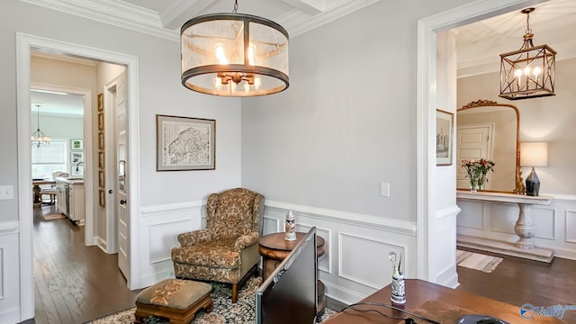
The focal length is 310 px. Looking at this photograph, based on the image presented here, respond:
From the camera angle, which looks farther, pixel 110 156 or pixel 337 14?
pixel 110 156

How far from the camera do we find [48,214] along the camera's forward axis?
7.62 meters

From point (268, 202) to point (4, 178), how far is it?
2.46 meters

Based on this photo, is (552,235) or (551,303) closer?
(551,303)

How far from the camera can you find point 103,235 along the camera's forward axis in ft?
15.7

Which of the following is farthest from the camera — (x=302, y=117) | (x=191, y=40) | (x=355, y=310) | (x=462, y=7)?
(x=302, y=117)

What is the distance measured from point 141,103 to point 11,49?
1.09 m

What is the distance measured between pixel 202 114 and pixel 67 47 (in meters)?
1.42

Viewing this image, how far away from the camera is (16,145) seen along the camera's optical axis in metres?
2.64

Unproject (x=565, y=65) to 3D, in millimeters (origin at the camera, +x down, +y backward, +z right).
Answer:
(-1320, -4246, 3789)

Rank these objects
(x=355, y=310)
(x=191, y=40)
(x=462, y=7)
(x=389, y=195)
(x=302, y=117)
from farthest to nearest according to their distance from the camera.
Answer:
1. (x=302, y=117)
2. (x=389, y=195)
3. (x=462, y=7)
4. (x=191, y=40)
5. (x=355, y=310)

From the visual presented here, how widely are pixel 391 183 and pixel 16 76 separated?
3.30m

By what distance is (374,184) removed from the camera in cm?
274

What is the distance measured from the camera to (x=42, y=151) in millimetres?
10695

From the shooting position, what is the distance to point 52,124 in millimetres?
10609

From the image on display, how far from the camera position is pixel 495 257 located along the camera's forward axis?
4.30 m

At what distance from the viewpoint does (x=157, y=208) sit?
3412mm

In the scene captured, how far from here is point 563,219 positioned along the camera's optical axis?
13.9 ft

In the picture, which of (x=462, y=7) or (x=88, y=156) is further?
(x=88, y=156)

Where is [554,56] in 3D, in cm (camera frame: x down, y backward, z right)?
(-132, -388, 333)

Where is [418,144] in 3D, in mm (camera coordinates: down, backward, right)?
(-137, -2426, 1014)

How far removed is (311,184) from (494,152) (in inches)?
133

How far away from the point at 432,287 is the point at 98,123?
521cm
